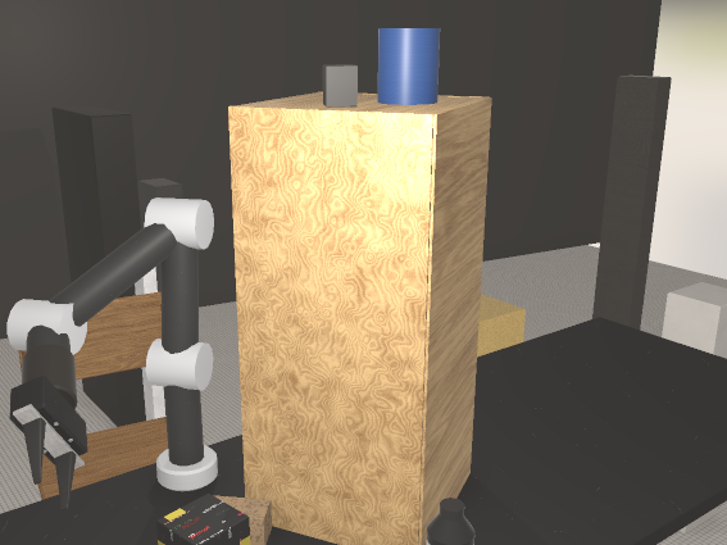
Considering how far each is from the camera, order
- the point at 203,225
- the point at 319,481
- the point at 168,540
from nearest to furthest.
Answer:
the point at 168,540 → the point at 319,481 → the point at 203,225

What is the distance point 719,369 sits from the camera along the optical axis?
5.459ft

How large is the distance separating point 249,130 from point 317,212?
5.13 inches

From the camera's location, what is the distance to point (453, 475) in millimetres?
1152

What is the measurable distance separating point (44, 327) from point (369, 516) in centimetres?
50.0

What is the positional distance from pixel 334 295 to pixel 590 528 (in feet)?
1.679

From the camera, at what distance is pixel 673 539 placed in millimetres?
2555

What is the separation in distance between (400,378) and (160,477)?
1.523ft

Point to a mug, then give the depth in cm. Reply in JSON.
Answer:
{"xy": [408, 66], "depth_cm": 97.1}

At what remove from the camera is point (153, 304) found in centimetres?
220.2

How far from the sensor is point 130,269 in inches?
43.00

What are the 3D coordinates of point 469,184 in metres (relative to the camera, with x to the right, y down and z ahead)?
(0.138, -0.115, 1.038)

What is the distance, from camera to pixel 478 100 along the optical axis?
3.426 ft

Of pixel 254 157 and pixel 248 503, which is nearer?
pixel 254 157

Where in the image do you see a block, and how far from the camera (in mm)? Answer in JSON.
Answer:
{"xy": [340, 85], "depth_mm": 949}

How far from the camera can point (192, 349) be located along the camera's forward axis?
1.153 metres

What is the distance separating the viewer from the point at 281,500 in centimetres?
109.6

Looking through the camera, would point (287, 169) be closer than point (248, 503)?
Yes

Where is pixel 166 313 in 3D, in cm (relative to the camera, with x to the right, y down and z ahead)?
(-29.0, 6.0, 114.6)
